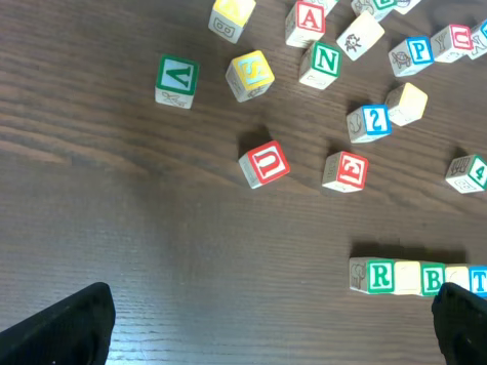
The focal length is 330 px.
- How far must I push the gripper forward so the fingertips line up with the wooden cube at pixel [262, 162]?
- The wooden cube at pixel [262, 162]: 189 mm.
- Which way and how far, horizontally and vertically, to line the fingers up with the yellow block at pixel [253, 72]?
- About 15 mm left and 33 mm up.
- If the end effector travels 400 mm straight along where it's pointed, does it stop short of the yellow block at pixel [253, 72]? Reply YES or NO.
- NO
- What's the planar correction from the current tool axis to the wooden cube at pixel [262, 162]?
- It's 7 mm left and 34 mm down.
